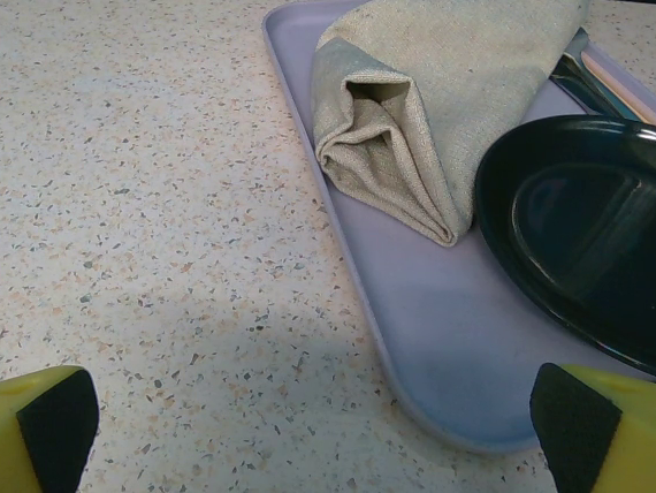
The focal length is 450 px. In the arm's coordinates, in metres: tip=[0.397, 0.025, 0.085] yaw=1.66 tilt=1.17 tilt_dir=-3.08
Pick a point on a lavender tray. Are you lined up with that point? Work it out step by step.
Lavender tray: at (420, 331)
Spot straight below the gripper: (300, 471)
Gap right in the picture ≈ 0.048 m
Gap up in the picture ≈ 0.050 m
Picture right, in the arm's axes = (cos(yaw), sin(yaw)) = (cos(1.66), sin(1.66)) = (-0.089, 0.996)
Picture up, in the arm's axes = (-sin(yaw), cos(yaw)) = (-0.996, -0.089)
Move = gap right × picture right + gap up × picture up = 0.048 × (-0.089, 0.996) + 0.050 × (-0.996, -0.089) = (-0.054, 0.043) m
Target = tip + move = (0.397, 0.025) + (-0.054, 0.043) = (0.343, 0.068) m
Length of the move = √((-0.054)² + 0.043²) = 0.069 m
Lined up (within 0.02 m)? 0.069 ≥ 0.02, so no
